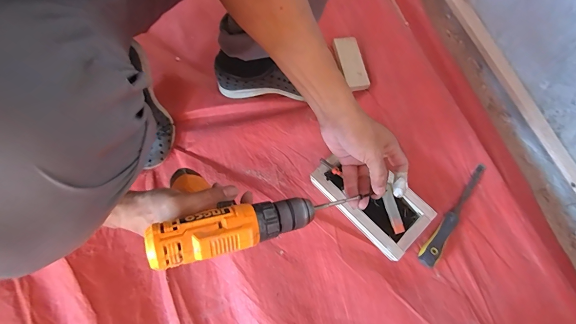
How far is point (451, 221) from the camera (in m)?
0.593
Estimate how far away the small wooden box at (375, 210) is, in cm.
59.2
